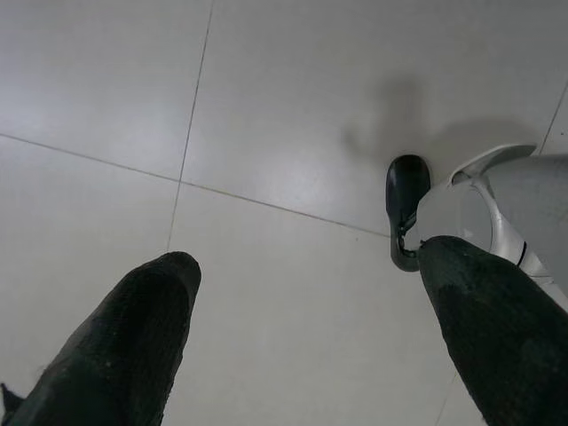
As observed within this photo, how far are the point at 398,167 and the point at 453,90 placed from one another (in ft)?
0.484

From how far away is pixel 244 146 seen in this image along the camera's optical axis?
2.008 feet

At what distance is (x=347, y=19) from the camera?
0.545 m

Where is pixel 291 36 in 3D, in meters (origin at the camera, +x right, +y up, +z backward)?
(0.008, 0.273, -0.559)

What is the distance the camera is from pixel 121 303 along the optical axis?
2.73 inches

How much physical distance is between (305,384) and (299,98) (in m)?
0.521

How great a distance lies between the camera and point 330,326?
2.142 ft

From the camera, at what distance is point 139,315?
0.069 meters

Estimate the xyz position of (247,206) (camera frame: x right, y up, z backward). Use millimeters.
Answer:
(-68, 11, -630)

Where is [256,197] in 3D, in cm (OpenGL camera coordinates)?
(-5.2, 2.6, -62.5)

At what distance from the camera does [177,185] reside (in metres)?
0.644

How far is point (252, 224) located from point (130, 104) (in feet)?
0.961

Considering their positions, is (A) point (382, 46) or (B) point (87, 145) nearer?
(A) point (382, 46)

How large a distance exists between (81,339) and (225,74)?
0.582m

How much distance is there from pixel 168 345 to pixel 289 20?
1.905 feet

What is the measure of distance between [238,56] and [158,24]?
5.51 inches

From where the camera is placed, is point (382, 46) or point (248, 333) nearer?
point (382, 46)

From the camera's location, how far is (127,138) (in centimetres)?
63.4

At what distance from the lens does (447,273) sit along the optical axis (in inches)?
3.24

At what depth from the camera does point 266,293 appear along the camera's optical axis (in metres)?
0.660
